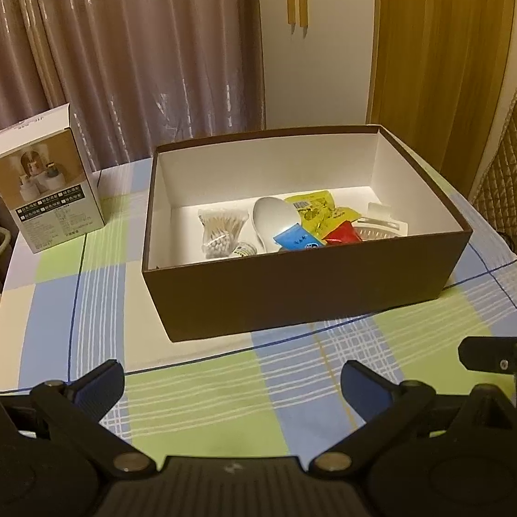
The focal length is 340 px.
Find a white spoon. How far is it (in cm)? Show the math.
Pixel: (274, 214)
Edge pixels: (253, 207), (283, 231)
Size in the image = sqrt((283 - 253)^2 + (231 - 207)^2) = 38 px
Physical size: about 5.3 cm
Depth = focal length * physical size / size in the image = 340 * 5.3 / 38 = 47.4 cm
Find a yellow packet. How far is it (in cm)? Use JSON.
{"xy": [314, 208], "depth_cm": 49.5}
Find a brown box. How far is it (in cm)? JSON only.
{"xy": [199, 297], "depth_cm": 32.8}
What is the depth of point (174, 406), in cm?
33.4
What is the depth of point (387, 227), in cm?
43.6
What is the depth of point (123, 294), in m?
0.43
